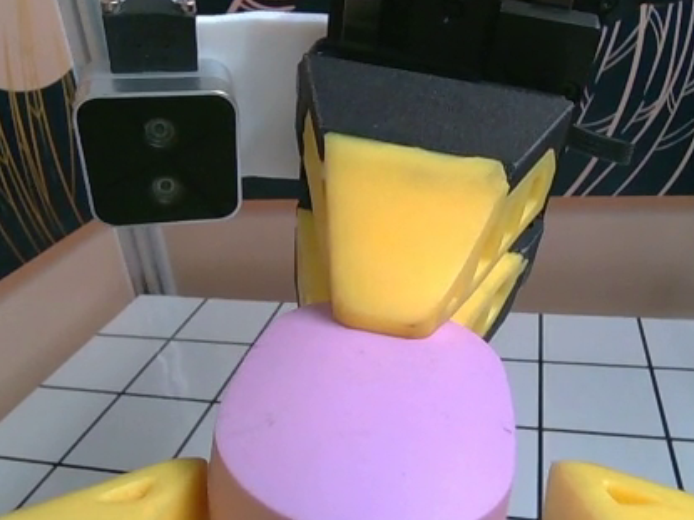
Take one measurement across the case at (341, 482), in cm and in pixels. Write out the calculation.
True size ~ 3.5 cm
Opposite edges: (210, 469), (508, 500)
Size in pixels = sqrt((508 - 210)**2 + (500 - 469)**2) = 300 px
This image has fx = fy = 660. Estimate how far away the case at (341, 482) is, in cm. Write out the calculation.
Depth = focal length * true size / size in pixels = 660 * 3.5 / 300 = 7.7 cm
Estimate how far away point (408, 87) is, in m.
0.143
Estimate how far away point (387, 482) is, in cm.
7.5
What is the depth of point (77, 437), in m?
0.596
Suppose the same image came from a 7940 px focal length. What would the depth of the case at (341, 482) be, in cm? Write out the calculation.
Depth = focal length * true size / size in pixels = 7940 * 3.5 / 300 = 92.6 cm
